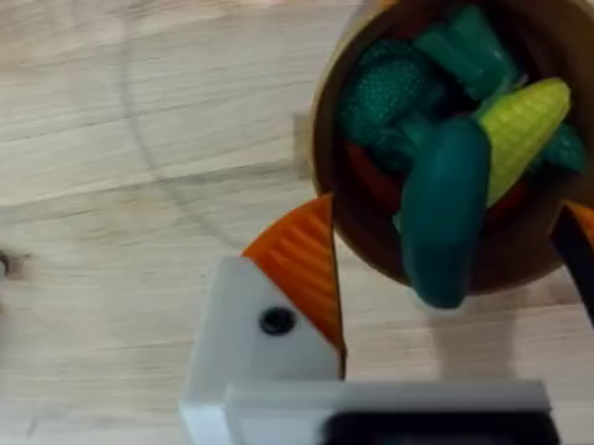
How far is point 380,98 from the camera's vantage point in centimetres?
21.8

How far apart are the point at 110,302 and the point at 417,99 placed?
0.275 metres

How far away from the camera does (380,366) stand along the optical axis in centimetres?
33.0

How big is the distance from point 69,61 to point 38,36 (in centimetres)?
2.6

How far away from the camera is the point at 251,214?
0.322 meters

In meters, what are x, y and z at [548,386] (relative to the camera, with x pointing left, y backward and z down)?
(-0.180, -0.308, 0.117)

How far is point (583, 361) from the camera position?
0.299 metres

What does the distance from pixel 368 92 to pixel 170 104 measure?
15.5cm

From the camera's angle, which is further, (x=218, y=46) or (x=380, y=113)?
(x=218, y=46)

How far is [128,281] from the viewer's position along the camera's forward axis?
0.353 metres

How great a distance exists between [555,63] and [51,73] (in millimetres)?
320

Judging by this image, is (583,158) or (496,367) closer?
(583,158)

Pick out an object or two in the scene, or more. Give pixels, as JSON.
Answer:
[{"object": "vegetable", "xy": [442, 223]}]

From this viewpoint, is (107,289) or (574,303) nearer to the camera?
(574,303)

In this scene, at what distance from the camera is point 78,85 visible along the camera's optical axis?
12.81 inches

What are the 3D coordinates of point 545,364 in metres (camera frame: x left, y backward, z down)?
(-0.175, -0.305, 0.100)

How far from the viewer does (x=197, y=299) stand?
1.135 feet

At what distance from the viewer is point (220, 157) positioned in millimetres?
317
